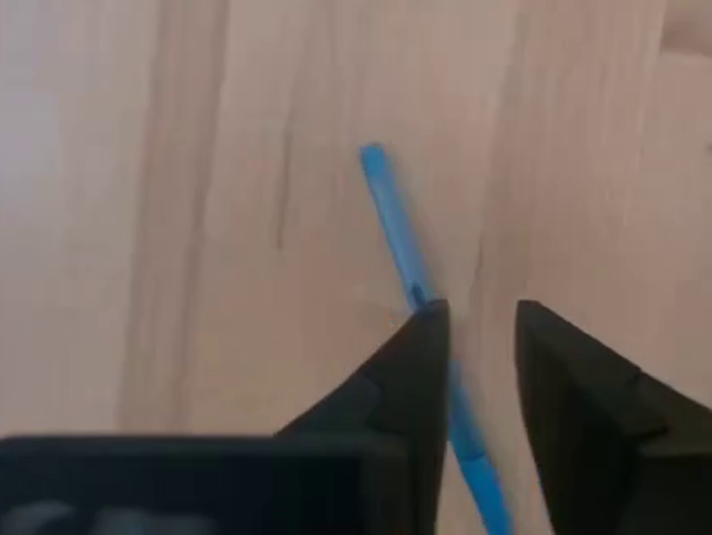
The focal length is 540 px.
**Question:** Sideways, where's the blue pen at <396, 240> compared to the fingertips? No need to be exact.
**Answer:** 2 cm left or so.

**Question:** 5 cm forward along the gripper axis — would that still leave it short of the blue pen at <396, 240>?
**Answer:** yes

